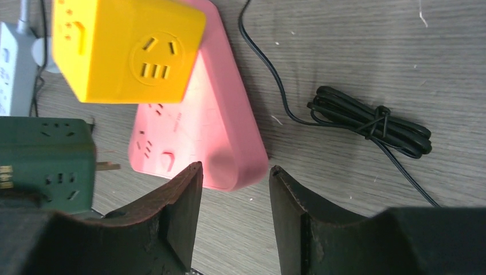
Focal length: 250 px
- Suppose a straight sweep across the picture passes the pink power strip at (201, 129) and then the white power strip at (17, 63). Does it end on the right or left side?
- Left.
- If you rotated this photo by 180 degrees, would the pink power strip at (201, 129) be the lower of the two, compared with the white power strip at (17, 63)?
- No.
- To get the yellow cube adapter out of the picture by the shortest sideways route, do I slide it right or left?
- Left.
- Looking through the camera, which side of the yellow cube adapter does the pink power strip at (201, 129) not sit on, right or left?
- Left.
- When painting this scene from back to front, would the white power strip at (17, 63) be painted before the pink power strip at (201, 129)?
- Yes.
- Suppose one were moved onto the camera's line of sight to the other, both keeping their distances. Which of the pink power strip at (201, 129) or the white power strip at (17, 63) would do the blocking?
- The pink power strip.
